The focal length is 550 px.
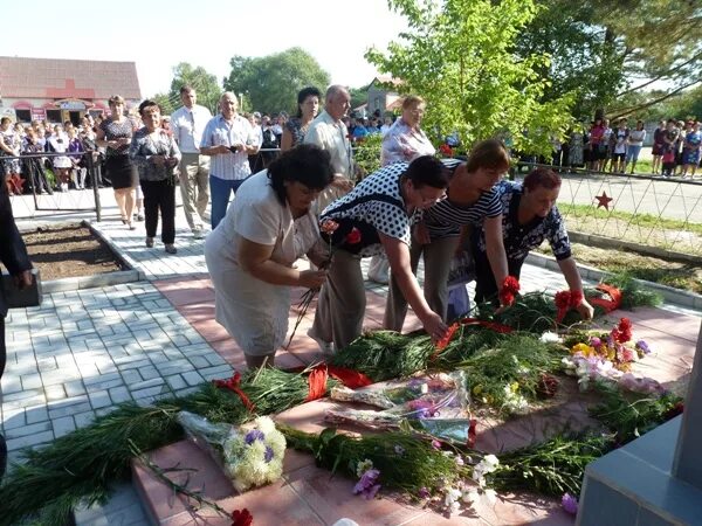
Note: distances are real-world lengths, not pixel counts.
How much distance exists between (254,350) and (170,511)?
3.34 feet

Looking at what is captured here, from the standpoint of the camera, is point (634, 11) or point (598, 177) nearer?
point (634, 11)

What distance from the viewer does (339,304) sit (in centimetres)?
337

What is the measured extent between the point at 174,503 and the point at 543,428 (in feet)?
5.07

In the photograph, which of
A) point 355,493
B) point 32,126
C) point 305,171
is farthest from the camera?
point 32,126

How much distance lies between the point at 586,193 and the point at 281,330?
12.0m

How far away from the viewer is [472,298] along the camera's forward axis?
4.98m

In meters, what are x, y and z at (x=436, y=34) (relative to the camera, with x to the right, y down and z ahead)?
(1.12, -2.98, 7.15)

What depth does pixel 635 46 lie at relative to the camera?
44.7 feet

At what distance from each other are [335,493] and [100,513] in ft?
2.96

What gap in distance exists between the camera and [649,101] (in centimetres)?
2089

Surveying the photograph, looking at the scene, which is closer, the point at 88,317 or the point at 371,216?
the point at 371,216

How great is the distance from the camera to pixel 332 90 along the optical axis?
4.98 meters

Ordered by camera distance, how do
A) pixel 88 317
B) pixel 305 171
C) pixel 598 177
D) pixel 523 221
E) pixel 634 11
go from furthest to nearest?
1. pixel 598 177
2. pixel 634 11
3. pixel 88 317
4. pixel 523 221
5. pixel 305 171

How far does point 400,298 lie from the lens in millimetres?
3736

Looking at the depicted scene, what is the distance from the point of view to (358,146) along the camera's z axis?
9.21m

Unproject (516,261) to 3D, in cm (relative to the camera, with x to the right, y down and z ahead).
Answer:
(115, -1, 381)

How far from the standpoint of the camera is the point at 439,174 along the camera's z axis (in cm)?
267

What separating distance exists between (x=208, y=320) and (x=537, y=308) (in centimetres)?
257

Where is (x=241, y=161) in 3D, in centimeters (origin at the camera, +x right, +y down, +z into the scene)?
(-129, -119, 646)

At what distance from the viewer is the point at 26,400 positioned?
3197 millimetres

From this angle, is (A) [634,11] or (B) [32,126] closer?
(A) [634,11]

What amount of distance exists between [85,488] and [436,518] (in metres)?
1.34
